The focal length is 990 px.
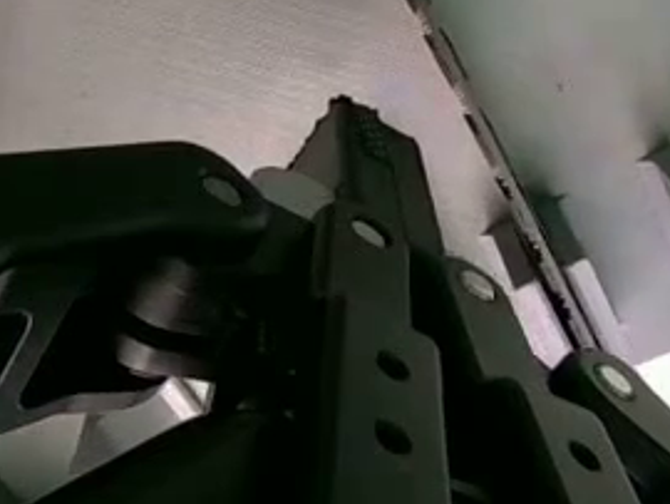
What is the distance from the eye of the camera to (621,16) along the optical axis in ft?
0.618

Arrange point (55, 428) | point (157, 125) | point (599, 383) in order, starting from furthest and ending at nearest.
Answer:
point (55, 428) > point (157, 125) > point (599, 383)

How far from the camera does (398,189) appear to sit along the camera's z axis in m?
0.146

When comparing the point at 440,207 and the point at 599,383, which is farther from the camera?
the point at 440,207

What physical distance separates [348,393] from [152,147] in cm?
4.5

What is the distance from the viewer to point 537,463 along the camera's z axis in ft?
0.313

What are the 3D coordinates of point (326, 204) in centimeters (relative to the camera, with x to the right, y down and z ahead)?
(-0.1, -0.6, 12.7)

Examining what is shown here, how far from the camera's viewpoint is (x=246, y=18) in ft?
0.608

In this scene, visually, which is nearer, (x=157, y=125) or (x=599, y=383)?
(x=599, y=383)

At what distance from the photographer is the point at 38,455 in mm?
238

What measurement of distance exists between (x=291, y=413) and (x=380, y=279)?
2.6 cm

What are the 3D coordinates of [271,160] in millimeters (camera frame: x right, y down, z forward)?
(-13, -19, 200)

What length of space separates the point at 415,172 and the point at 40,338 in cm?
7.1

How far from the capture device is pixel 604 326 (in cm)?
19.4

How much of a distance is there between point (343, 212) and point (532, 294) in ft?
0.248

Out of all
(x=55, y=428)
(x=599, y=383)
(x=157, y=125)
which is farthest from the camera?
(x=55, y=428)

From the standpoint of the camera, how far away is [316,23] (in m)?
0.187

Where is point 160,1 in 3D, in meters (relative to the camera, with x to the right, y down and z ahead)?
(-0.033, -0.047, 0.183)

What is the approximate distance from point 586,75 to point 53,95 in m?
0.105

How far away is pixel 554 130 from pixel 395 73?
0.114 feet

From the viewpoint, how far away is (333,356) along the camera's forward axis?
0.093m

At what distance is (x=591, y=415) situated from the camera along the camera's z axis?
0.109 meters
